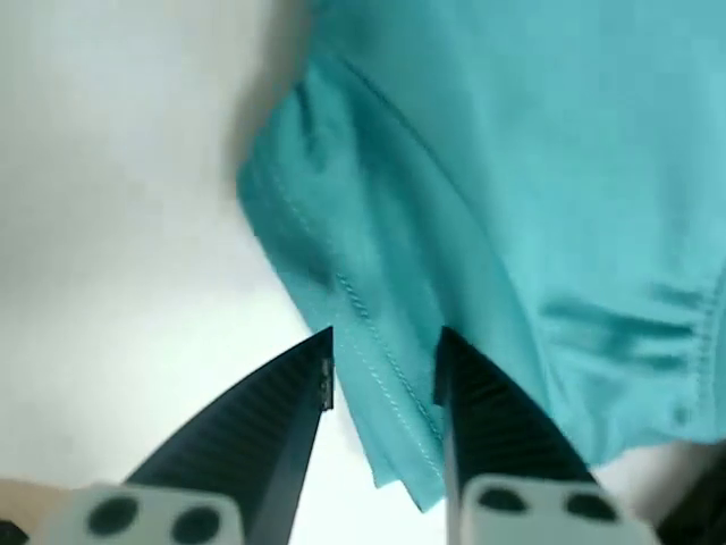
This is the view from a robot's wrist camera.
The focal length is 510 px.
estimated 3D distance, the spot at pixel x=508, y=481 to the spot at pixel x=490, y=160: 8.0 centimetres
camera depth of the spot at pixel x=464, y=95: 12.5 centimetres
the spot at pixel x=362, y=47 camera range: 12.2 centimetres
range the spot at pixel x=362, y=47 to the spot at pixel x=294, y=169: 3.3 centimetres
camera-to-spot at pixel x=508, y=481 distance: 7.9 centimetres
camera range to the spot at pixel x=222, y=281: 14.2 centimetres
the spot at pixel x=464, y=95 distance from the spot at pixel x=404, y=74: 1.6 centimetres
